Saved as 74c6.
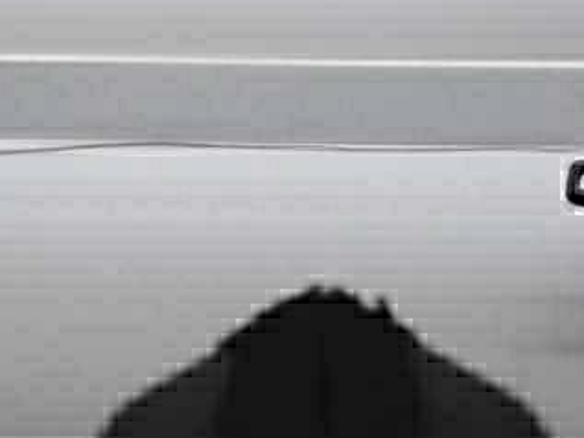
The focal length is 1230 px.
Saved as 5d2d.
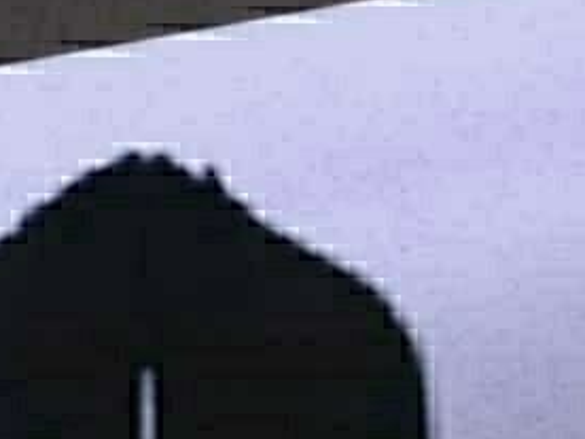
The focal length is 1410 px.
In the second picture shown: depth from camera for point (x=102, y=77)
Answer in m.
About 0.68 m.
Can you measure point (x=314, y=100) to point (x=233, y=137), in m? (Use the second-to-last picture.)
About 0.10 m.
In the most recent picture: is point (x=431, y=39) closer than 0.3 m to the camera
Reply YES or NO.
NO.
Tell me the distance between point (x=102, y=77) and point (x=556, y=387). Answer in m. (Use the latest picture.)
About 0.25 m.
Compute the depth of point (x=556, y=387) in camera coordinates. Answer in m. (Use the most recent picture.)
About 0.61 m.
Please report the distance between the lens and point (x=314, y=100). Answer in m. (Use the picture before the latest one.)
About 1.30 m.
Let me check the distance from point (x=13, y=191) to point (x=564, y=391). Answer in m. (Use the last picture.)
About 0.25 m.
